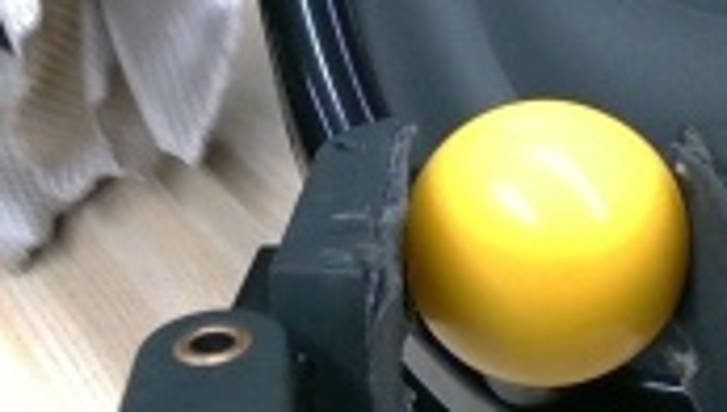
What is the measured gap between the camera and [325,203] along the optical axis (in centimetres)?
8.8

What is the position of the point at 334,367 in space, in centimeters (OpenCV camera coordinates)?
(-0.2, 1.3, 7.7)

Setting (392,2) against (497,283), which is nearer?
(497,283)

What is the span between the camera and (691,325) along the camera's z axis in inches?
3.69

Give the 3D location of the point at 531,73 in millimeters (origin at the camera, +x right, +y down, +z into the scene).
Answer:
(30, -23, 159)

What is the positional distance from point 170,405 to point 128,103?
0.202 metres

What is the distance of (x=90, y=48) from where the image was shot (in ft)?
0.779

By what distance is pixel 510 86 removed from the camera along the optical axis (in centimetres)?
15.9

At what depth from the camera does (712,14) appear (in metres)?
0.157

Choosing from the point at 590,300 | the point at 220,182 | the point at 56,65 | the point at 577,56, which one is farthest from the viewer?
the point at 220,182

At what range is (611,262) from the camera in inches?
3.50

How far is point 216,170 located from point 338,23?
0.137 m

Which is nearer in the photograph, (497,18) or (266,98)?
(497,18)

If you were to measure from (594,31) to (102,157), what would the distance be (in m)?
0.155

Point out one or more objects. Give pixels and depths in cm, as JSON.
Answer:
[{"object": "yellow ball", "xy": [544, 241], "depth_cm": 8.9}]

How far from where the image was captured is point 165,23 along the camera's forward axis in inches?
9.18

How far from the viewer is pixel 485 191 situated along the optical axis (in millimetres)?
93
